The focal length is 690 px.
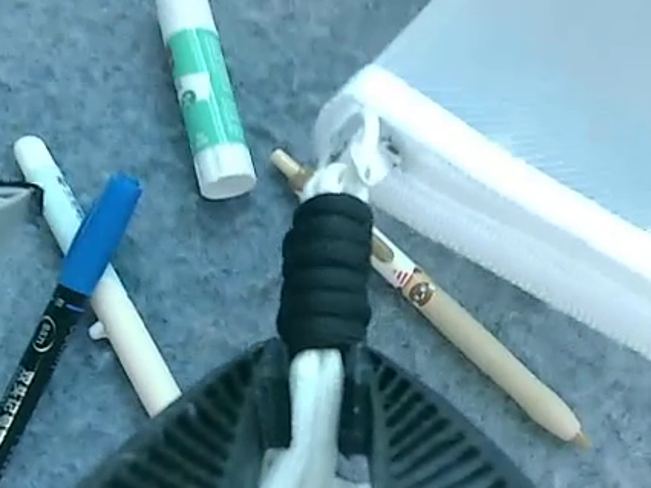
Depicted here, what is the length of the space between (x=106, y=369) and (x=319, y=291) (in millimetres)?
133

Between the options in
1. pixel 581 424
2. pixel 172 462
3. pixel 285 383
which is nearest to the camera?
pixel 172 462

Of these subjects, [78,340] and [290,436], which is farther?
[78,340]

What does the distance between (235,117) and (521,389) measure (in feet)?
0.447

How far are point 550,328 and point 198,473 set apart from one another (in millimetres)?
171

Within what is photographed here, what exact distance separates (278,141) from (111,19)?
86 mm

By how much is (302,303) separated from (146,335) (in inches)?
4.64

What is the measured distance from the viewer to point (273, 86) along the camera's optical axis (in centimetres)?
26.7

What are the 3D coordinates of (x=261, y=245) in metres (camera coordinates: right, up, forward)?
(-0.023, -0.001, 0.249)

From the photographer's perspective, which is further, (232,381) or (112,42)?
(112,42)

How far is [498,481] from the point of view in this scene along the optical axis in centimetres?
9.0

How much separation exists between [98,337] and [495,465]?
0.576 ft

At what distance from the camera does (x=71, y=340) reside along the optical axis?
9.53 inches

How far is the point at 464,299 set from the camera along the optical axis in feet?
0.789

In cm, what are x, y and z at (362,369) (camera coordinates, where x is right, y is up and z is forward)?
(0.6, -2.2, 12.1)

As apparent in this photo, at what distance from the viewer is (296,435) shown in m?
0.124

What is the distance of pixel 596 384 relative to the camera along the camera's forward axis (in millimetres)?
230

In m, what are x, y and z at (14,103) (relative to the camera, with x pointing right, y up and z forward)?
(-0.118, 0.054, 0.269)

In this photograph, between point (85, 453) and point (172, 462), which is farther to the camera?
point (85, 453)

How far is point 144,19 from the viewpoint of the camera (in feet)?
0.910

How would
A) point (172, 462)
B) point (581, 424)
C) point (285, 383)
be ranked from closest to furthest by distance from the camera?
1. point (172, 462)
2. point (285, 383)
3. point (581, 424)

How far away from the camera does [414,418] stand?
0.106 m

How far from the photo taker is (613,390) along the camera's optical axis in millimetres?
229
